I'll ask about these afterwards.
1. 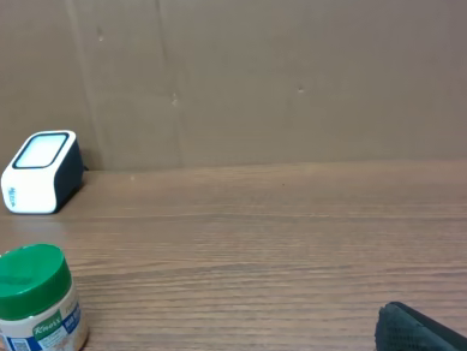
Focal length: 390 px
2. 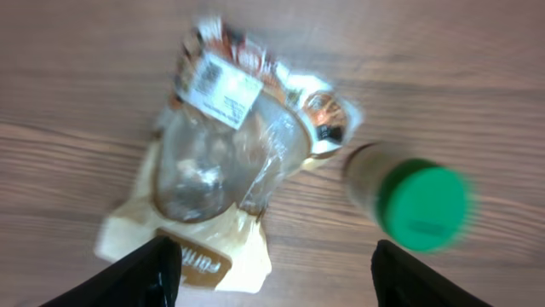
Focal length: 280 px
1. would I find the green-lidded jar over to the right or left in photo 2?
Right.
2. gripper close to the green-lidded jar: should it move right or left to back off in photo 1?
Right.
